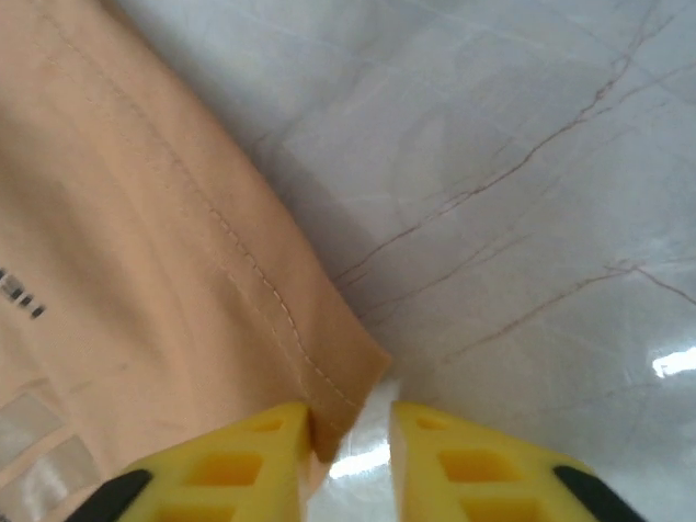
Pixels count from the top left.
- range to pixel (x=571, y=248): 3.0 in
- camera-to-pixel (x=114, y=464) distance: 4.8 in
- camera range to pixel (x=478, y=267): 3.2 in
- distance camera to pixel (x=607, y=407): 3.2 in
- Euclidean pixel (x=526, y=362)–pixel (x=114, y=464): 4.5 in
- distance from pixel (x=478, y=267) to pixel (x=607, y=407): 1.4 in
